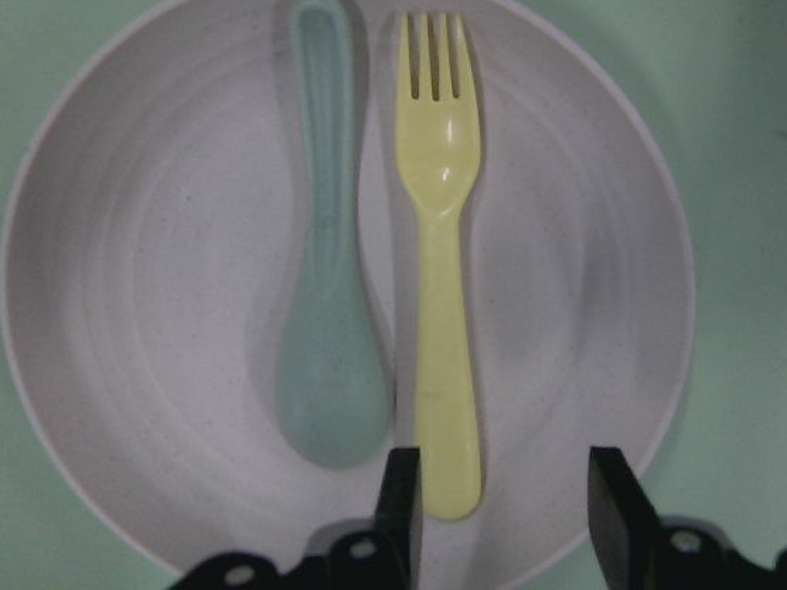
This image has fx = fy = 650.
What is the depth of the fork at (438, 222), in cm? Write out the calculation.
True size ≈ 16.2 cm
Edges: (438, 16), (438, 517)
Apparent size = 517 − 16 = 501 px
Depth = focal length × true size / apparent size = 650 × 16.2 / 501 = 21.0 cm
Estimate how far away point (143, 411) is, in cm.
21.5
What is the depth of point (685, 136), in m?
0.21
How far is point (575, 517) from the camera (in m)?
0.21
